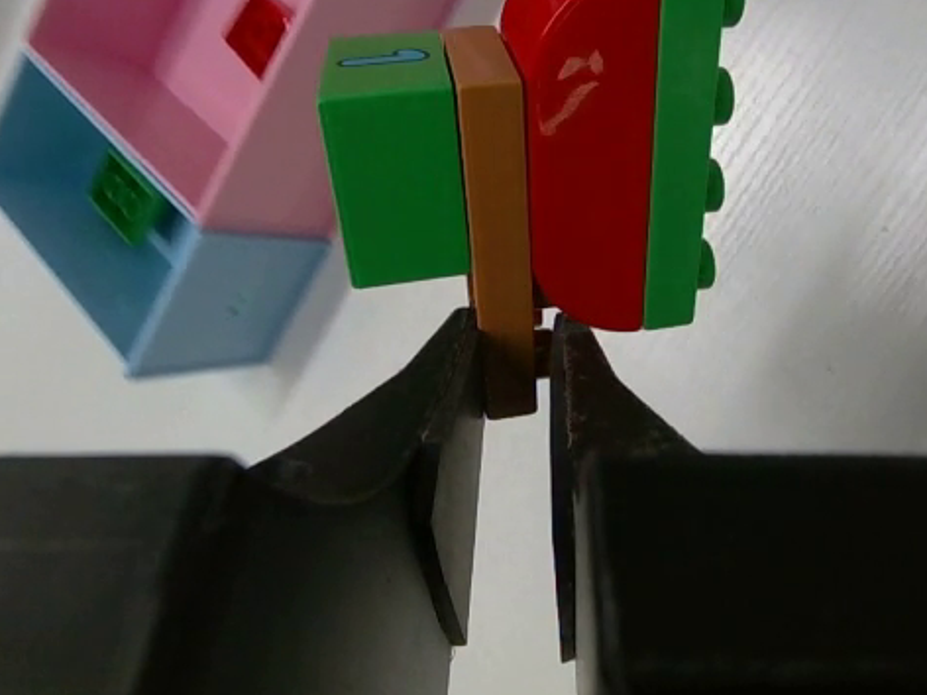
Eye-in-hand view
Question: With only leftward moves allowed in the camera's view, which of the green lego at x=387, y=89 or the red lego at x=584, y=2 should be moved to close the gap between them? Format: JSON
Answer: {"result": "the red lego"}

Question: Would it be false to say the green lego at x=387, y=89 is to the left of the red lego at x=584, y=2 from the camera's view? Format: JSON
Answer: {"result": "no"}

